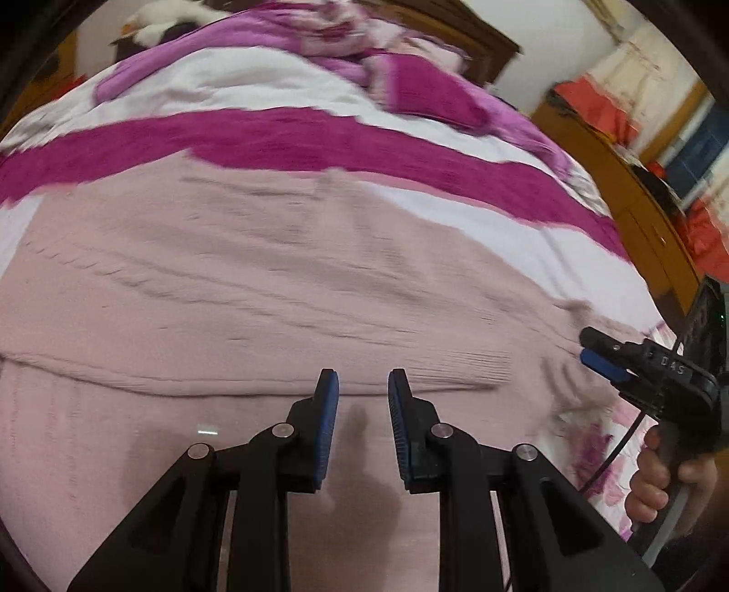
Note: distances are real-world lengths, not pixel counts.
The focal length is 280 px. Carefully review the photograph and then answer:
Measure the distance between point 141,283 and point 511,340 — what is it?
0.304 meters

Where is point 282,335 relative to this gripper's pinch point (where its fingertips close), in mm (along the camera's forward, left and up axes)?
(29, 48, 17)

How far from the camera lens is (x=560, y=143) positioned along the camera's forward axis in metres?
1.408

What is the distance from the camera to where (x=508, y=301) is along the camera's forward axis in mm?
250

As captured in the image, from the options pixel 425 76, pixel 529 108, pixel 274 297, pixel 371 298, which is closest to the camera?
pixel 274 297

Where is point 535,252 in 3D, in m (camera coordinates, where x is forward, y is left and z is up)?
(0.319, -0.228, 0.071)

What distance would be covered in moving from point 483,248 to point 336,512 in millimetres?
266

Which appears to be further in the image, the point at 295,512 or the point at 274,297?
the point at 274,297

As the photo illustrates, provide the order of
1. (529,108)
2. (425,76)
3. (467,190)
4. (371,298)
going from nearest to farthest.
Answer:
(371,298) < (467,190) < (425,76) < (529,108)

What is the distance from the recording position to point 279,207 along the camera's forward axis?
209 mm

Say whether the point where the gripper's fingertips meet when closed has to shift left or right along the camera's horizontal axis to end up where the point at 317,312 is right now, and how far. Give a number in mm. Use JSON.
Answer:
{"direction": "left", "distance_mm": 30}

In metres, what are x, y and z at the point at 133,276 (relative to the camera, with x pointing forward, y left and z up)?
(0.143, 0.158, 0.020)

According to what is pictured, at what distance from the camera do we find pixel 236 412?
13.3 cm

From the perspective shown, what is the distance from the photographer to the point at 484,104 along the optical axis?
46.4cm

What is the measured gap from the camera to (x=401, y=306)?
200mm

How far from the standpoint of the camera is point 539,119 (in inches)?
60.36

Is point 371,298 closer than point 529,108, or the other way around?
point 371,298

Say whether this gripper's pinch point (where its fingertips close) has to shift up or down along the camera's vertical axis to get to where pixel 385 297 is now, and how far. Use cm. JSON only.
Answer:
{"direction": "up", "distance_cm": 4.1}

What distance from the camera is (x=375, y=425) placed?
155 millimetres

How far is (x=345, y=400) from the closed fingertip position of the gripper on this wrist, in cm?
3.3

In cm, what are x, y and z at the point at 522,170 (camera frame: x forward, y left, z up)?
(44.0, -31.2, 26.6)

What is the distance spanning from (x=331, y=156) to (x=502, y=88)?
6.977ft

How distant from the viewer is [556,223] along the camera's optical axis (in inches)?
14.47

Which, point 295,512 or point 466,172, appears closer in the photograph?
point 295,512

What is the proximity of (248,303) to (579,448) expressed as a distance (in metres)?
0.329

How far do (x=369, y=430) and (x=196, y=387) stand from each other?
0.102 metres

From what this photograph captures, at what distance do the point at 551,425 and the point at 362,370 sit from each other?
19.2 cm
